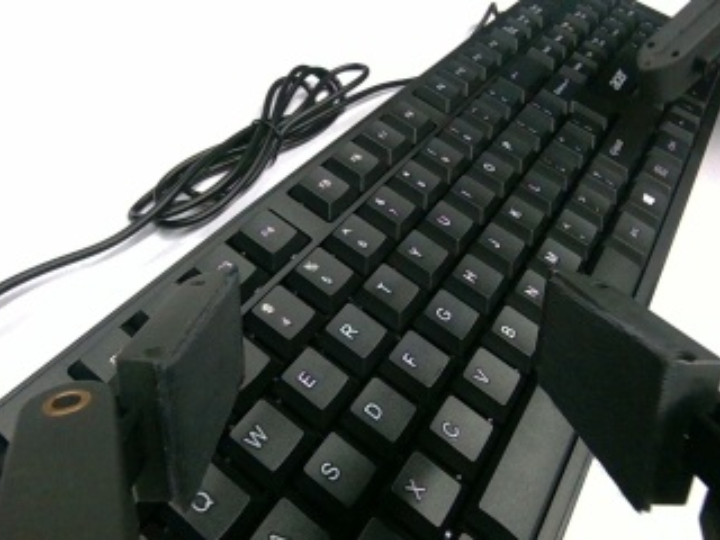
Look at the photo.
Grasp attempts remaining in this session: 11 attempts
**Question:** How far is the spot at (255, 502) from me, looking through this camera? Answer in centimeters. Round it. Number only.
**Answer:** 11

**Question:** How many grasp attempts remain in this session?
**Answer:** 11 attempts

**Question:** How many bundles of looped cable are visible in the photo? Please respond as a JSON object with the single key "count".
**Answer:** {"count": 1}

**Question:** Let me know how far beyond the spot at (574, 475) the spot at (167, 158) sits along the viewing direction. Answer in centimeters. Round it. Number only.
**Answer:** 6

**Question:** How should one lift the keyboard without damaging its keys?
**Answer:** It should be held by the edges of its frame, without pressing or pulling on the keys.

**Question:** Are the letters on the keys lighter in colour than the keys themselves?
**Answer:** Yes, the letters are lighter in colour than the keys.

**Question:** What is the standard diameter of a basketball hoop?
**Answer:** A standard basketball hoop has an inside diameter of 18 inches, or approximately 46 centimetres.

